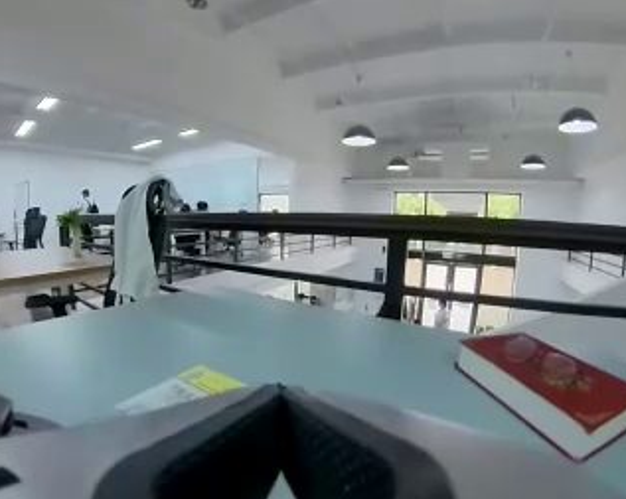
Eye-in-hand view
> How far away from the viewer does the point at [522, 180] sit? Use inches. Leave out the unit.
203.5
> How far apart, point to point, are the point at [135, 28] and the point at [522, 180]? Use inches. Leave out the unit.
263.9
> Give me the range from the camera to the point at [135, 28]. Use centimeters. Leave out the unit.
249.3
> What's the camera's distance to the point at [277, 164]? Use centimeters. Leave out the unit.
543.9
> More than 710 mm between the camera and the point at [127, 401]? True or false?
False
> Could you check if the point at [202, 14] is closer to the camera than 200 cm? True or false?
False
